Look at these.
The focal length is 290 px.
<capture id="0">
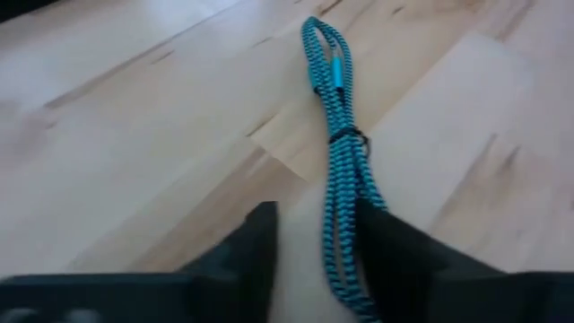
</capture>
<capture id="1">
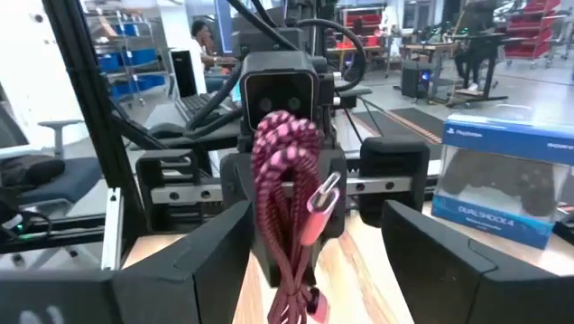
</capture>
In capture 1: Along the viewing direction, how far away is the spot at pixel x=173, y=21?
183.9 inches

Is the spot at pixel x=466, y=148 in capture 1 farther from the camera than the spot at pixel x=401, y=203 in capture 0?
Yep

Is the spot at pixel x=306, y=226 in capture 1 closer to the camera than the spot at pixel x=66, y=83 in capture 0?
Yep

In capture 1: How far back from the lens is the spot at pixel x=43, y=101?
132.9 inches

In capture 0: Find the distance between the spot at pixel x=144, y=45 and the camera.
5.3 inches

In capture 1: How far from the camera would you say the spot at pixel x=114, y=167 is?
20.3 inches

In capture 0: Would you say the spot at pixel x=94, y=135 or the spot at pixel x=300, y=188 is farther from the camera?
The spot at pixel x=94, y=135

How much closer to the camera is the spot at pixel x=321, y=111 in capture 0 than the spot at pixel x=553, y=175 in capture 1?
12.4 inches

